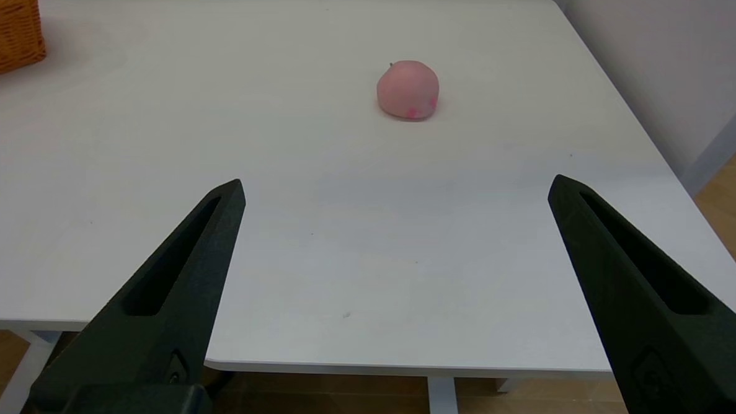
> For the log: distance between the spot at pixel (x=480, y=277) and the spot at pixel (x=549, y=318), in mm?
About 50 mm.
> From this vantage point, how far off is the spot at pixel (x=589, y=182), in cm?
35.6 cm.
